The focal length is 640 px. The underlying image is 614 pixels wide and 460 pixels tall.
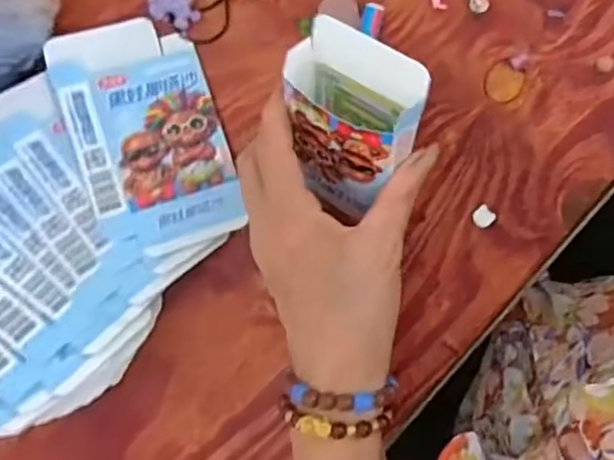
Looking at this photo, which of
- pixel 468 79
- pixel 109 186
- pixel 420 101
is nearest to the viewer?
pixel 420 101

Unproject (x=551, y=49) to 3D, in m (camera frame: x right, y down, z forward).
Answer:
(0.151, -0.112, 0.365)

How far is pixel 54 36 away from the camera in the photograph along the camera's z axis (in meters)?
0.43

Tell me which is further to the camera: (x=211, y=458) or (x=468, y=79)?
(x=211, y=458)

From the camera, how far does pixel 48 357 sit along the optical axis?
0.42 meters

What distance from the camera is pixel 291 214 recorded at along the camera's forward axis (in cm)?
31.8

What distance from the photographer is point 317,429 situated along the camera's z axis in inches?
12.74

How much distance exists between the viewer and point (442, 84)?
38.9cm

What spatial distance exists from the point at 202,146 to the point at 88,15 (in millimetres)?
113

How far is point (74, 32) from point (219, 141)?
0.12m

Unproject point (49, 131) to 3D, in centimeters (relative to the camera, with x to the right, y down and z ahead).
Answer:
(-15.2, -6.5, 43.2)

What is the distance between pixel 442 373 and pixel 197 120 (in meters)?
0.22

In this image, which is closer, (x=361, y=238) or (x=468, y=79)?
(x=361, y=238)

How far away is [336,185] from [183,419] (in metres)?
0.19

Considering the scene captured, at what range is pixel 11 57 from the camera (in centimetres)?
43.0

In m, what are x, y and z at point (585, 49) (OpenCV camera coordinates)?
(0.173, -0.112, 0.360)

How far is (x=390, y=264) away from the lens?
0.33 metres

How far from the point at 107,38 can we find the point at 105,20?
1.8 cm

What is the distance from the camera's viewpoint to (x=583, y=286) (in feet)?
1.39

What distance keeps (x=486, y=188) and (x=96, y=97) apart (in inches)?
9.74

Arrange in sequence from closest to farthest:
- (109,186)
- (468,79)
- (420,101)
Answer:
(420,101) < (468,79) < (109,186)

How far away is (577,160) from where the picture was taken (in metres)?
0.37
